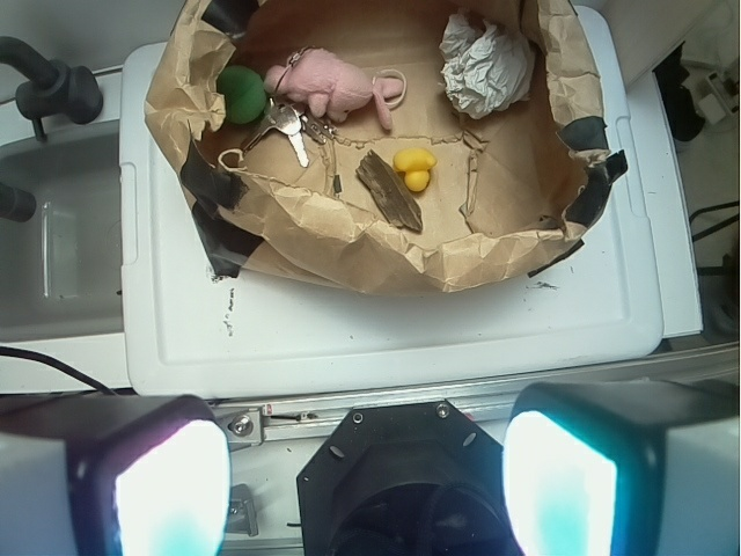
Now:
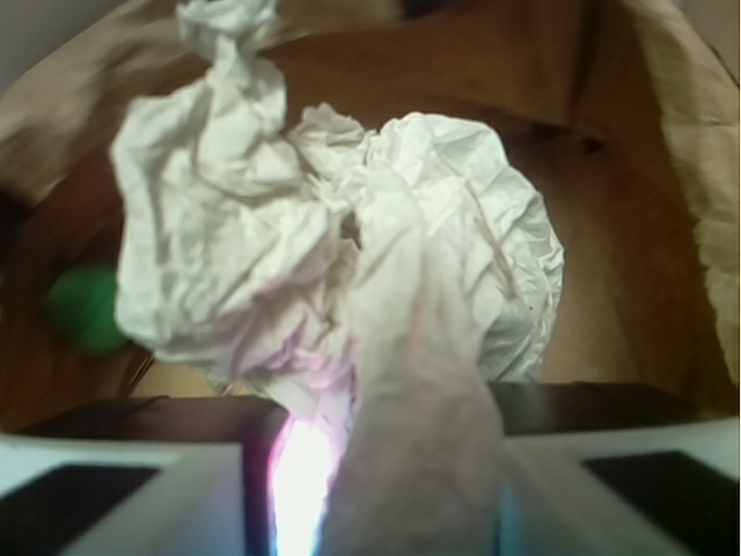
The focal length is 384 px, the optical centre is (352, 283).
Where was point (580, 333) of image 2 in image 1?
[510, 153]
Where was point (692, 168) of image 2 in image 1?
[546, 31]
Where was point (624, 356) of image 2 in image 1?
[531, 169]
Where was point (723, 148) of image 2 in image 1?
[556, 24]
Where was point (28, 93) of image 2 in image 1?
out of view
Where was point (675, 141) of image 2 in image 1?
[541, 21]
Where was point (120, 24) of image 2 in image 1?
out of view
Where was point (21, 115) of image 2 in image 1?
out of view
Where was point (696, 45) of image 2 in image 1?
out of view
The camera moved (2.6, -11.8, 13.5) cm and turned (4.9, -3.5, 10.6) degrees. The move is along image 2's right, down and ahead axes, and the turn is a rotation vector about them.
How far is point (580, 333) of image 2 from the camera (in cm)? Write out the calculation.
Match in image 1: (510, 153)
Lens distortion: small
Without the rotation = (510, 153) rotated by (-4.9, 3.5, -10.6) degrees = (509, 157)
Parallax in y = 157 - 333 = -176 px
Pixels from centre = 157 - 283 = -126 px
Depth = (focal length * move down - pixels from centre * move ahead) / parallax = (384 * (-11.8) - (-126) * 13.5) / (-176) = (-4531.2 - (-1701)) / (-176) = -2830.2 / (-176) = 16.1 cm
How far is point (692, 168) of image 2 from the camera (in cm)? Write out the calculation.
Match in image 1: (546, 31)
Lens distortion: too large to triangulate
Depth by eye ≈ 6.9 cm
